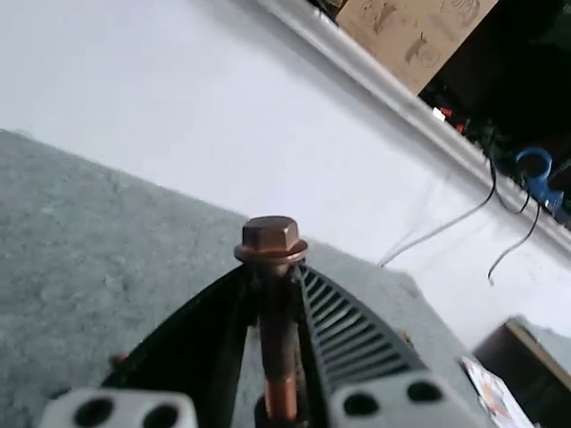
The camera is separated from the spot at x=56, y=348 by 23.5 cm.
Measured from the camera, the spot at x=467, y=144 is 63.0 cm away.
The camera is separated from the bolt at x=270, y=242 by 11.6 cm.
From the look of it, the spot at x=78, y=349 is 24.4 cm from the camera.
As for the spot at x=384, y=149 and the spot at x=304, y=299, the farther away is the spot at x=384, y=149.
From the viewpoint of this photo, the spot at x=374, y=85 is 51.7 cm away.
